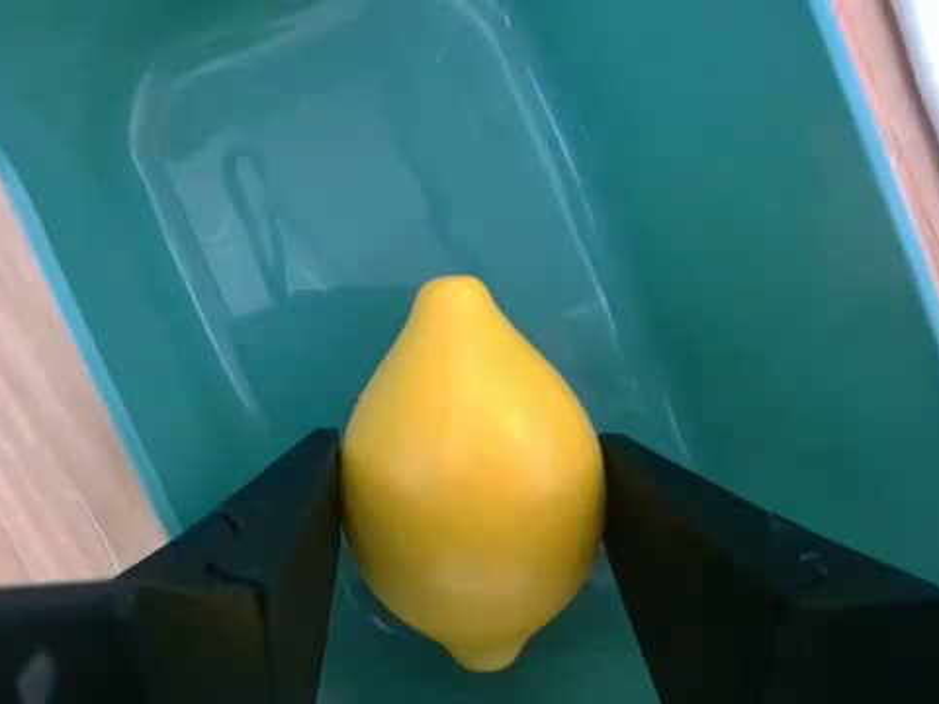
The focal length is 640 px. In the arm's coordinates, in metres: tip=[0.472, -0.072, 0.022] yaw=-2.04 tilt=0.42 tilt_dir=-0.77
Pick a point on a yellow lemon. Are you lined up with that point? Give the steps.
Yellow lemon: at (472, 470)
Where the gripper would land: (484, 468)
Offset right in the image ≈ -0.005 m
Offset up in the image ≈ 0.002 m
Image right, in the arm's axes = (cos(yaw), sin(yaw)) = (cos(-2.04), sin(-2.04)) = (-0.452, -0.892)
Image up, in the arm's axes = (-sin(yaw), cos(yaw)) = (0.892, -0.452)
Move = offset right * image right + offset up * image up = -0.005 * (-0.452, -0.892) + 0.002 * (0.892, -0.452) = (0.004, 0.004) m
Goal = tip + move = (0.472, -0.072) + (0.004, 0.004) = (0.476, -0.068) m
Length of the move = sqrt(0.004^2 + 0.004^2) = 0.006 m
Lined up (within 0.02 m)? 0.006 < 0.02, so yes
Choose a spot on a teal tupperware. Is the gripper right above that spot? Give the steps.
Teal tupperware: at (715, 255)
Where the gripper would land: (484, 468)
Offset right in the image ≈ 0.041 m
Offset up in the image ≈ 0.036 m
Image right, in the arm's axes = (cos(yaw), sin(yaw)) = (cos(-2.04), sin(-2.04)) = (-0.452, -0.892)
Image up, in the arm's axes = (-sin(yaw), cos(yaw)) = (0.892, -0.452)
Move = offset right * image right + offset up * image up = 0.041 * (-0.452, -0.892) + 0.036 * (0.892, -0.452) = (0.014, -0.053) m
Goal = tip + move = (0.472, -0.072) + (0.014, -0.053) = (0.486, -0.125) m
Length of the move = sqrt(0.014^2 + (-0.053)^2) = 0.055 m
Lined up (within 0.02 m)? 0.055 >= 0.02, so no
